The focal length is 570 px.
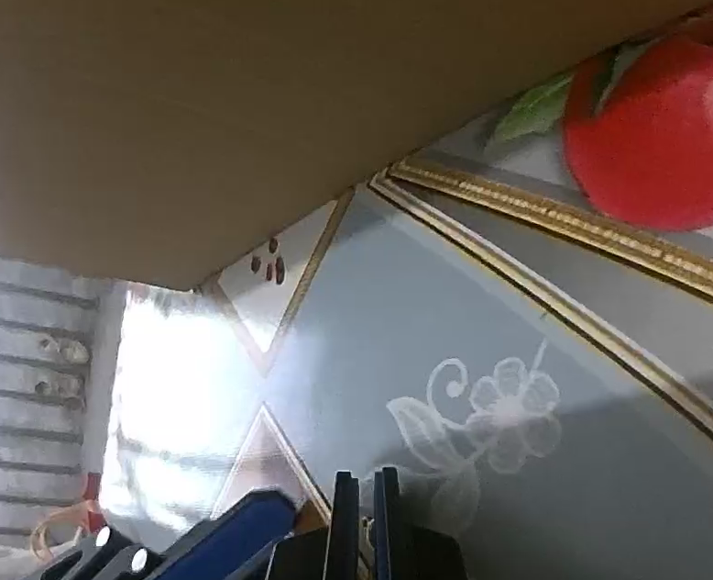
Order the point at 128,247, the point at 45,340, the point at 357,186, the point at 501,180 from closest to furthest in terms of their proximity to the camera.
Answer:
the point at 501,180
the point at 357,186
the point at 128,247
the point at 45,340

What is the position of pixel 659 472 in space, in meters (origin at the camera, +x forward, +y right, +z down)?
(0.077, 0.048, 0.028)

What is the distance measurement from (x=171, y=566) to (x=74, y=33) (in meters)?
0.130

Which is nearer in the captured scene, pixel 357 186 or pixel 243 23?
pixel 243 23

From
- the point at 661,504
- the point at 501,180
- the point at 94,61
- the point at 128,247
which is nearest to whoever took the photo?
the point at 661,504

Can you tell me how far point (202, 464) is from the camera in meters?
0.201

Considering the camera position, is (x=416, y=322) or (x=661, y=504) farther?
(x=416, y=322)

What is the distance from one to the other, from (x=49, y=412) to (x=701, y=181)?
253.9 cm

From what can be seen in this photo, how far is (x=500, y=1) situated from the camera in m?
0.089

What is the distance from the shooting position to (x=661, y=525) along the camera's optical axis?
0.243 ft

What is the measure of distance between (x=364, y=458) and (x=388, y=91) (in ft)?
0.279

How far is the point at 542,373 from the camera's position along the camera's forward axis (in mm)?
100

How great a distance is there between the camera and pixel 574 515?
0.087 m

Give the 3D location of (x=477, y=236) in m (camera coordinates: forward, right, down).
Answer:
(0.120, 0.026, -0.012)

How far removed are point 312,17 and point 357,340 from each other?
0.081 metres

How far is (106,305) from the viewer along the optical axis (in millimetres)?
2235

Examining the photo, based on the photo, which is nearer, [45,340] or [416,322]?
[416,322]

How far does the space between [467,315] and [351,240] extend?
1.95 inches

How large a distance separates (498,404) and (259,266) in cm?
11.2

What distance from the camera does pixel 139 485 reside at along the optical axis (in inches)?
10.02

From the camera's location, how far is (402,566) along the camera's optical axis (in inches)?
3.34

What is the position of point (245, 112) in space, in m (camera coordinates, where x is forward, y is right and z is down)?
(0.121, -0.025, -0.040)

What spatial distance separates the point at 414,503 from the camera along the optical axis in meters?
0.116
